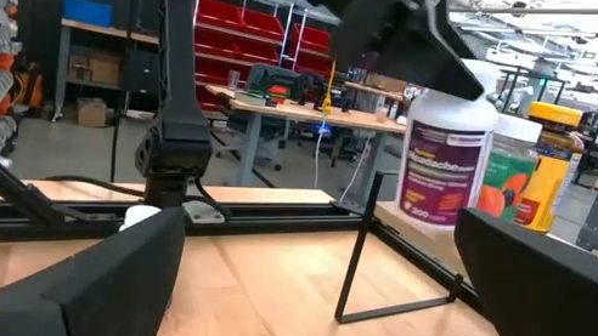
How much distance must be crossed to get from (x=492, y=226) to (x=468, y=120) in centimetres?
25.2

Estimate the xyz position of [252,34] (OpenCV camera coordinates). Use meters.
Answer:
(-0.543, -1.536, 4.439)

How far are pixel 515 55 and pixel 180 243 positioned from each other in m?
6.14

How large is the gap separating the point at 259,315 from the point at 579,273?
1.277 feet

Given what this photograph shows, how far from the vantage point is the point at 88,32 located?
3483mm

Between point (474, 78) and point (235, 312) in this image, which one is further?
point (235, 312)

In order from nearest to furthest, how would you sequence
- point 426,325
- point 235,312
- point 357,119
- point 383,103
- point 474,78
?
point 474,78 → point 235,312 → point 426,325 → point 357,119 → point 383,103

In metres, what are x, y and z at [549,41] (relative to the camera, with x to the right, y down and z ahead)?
(3.195, -1.617, 5.070)

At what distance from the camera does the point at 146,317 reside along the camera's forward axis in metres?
0.08

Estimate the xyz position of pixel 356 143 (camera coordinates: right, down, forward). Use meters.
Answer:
(0.635, -0.275, 4.420)

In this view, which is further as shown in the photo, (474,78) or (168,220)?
(474,78)

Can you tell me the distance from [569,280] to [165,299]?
0.08 m

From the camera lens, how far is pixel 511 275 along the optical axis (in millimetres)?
87

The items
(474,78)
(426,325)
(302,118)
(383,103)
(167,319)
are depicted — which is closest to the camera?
(474,78)

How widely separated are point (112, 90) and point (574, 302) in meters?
4.32

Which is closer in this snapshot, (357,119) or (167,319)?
(167,319)

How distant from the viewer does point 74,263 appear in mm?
69

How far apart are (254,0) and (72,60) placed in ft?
6.91

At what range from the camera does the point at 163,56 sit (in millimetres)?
510

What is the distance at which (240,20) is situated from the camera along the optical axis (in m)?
4.35

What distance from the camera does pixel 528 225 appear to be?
0.42 meters

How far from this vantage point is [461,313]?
0.53 metres

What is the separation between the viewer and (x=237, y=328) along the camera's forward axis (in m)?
0.40
